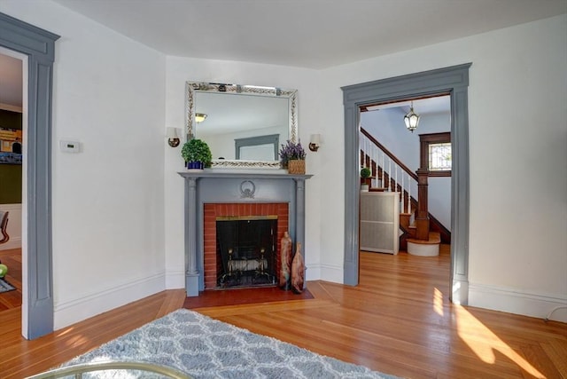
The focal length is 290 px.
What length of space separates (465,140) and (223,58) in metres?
2.59

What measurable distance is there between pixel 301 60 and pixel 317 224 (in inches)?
73.1

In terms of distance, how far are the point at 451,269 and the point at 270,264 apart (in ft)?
6.17

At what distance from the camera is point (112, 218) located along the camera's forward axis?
262 cm

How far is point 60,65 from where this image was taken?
2.25 m

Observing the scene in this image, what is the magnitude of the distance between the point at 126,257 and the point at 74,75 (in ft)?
5.37

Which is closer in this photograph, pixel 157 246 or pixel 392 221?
pixel 157 246

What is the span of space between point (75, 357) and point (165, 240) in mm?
1363

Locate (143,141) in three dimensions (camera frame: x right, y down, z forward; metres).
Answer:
(-1.40, -0.48, 2.90)

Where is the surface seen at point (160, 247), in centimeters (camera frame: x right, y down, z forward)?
(-130, 61, 306)

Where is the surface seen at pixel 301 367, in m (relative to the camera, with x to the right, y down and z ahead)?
(0.11, 1.07, 1.74)

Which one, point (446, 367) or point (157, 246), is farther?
point (157, 246)

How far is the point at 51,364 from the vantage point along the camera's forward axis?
1777mm

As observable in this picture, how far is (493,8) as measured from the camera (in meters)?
2.26

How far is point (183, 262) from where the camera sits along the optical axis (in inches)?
123

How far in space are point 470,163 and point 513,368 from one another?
169 cm

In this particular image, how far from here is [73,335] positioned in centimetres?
213

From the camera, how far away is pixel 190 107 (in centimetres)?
311

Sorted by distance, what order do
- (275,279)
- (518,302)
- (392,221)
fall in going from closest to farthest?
(518,302) → (275,279) → (392,221)

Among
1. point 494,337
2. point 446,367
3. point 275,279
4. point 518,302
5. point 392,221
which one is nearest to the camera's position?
point 446,367

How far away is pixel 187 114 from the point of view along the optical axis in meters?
3.11

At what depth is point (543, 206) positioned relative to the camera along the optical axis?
246cm
